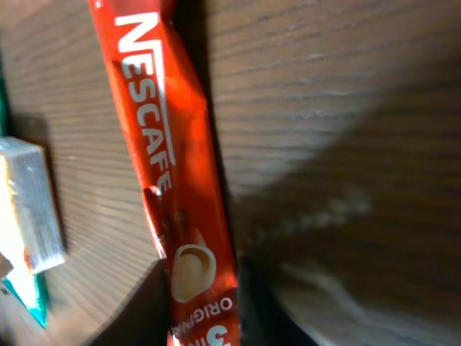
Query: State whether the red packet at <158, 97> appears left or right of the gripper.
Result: left
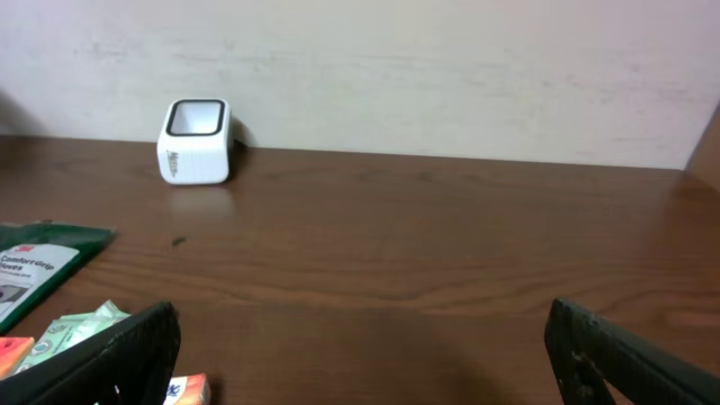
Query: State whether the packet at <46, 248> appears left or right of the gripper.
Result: left
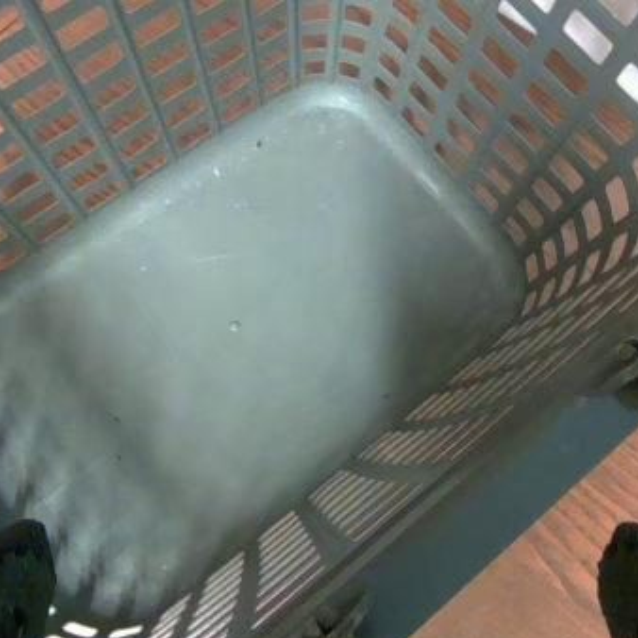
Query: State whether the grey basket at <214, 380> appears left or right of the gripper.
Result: left
